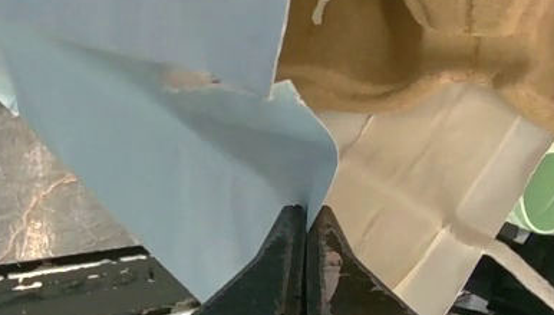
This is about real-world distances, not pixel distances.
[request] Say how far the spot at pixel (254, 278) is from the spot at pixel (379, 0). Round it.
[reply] 12 cm.
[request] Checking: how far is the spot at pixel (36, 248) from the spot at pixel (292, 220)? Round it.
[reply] 28 cm.
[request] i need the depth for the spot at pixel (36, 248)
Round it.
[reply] 37 cm.
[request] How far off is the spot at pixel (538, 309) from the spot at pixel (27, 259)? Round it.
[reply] 38 cm.
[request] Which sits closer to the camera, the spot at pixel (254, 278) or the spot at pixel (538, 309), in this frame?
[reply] The spot at pixel (254, 278).
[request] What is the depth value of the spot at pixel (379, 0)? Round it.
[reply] 19 cm.
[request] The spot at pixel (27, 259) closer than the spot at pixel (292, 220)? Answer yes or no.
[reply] No.
